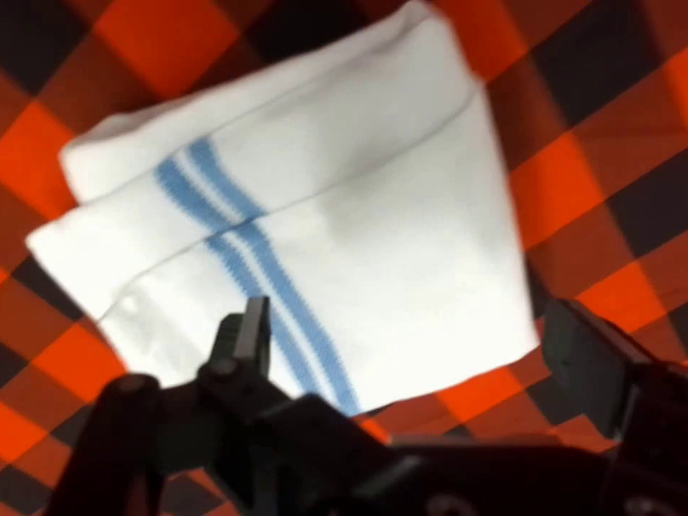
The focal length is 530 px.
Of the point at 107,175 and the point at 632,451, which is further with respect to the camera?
the point at 107,175

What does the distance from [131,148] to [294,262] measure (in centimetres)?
7.9

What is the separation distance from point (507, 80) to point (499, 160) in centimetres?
4.1

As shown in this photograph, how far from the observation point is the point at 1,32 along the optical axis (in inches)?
7.73

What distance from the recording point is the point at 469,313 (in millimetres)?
236

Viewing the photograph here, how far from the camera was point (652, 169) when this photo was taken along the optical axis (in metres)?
0.247

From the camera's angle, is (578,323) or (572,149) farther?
(572,149)

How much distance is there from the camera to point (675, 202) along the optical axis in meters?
0.256

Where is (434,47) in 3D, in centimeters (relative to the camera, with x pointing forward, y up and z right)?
(17.9, 7.0, 3.0)

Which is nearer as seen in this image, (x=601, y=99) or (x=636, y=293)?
(x=601, y=99)

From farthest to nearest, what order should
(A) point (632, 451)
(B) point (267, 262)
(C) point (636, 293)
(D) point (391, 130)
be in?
1. (C) point (636, 293)
2. (B) point (267, 262)
3. (D) point (391, 130)
4. (A) point (632, 451)

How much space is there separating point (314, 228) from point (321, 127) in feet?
0.137

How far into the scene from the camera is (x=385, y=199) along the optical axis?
20.8 cm

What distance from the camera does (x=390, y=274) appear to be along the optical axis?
8.90 inches

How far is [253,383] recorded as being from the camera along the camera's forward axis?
112 millimetres

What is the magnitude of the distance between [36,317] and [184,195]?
0.421ft

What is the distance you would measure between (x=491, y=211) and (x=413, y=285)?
45 millimetres

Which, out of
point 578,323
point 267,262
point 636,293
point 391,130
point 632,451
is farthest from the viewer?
point 636,293

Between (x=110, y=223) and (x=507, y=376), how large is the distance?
0.231m

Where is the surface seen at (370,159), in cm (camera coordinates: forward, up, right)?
(20.1, 3.7, 1.0)

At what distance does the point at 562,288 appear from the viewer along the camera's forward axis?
280mm

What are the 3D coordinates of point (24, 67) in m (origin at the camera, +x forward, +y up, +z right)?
(0.203, 0.077, -0.129)

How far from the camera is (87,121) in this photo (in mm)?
217
